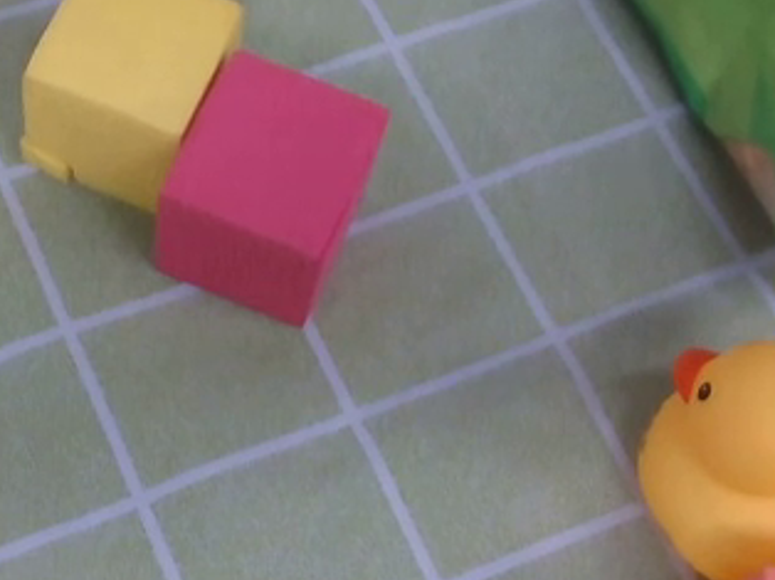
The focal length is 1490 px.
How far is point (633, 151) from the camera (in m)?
0.35
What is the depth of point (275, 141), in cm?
30.4
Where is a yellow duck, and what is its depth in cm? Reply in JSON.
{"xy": [758, 462], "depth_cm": 28.2}
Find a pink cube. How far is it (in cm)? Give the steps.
Position in the image: (272, 169)
Edge pixels: (221, 294), (309, 77)
Span in pixels = sqrt((309 - 221)**2 + (294 - 77)**2) = 234 px
Actual span ~ 5.0 cm
Depth = focal length * actual span / span in pixels = 1490 * 5.0 / 234 = 31.8 cm
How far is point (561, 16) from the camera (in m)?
0.37
